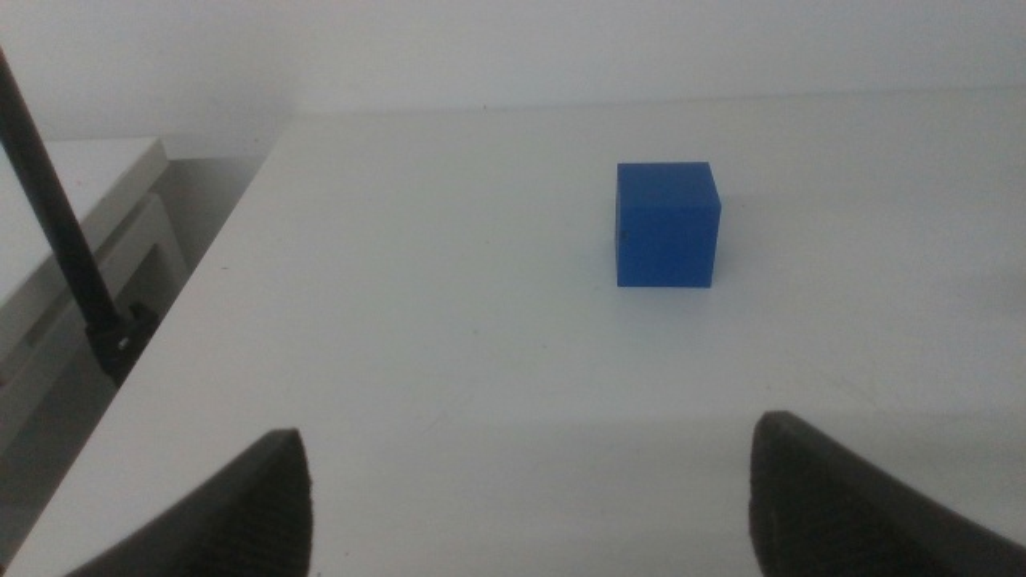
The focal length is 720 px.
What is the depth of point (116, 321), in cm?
43.3
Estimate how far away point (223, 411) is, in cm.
31.8
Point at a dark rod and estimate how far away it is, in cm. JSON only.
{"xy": [23, 149], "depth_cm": 37.9}
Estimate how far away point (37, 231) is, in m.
0.447
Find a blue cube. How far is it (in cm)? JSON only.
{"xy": [667, 199], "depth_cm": 35.4}
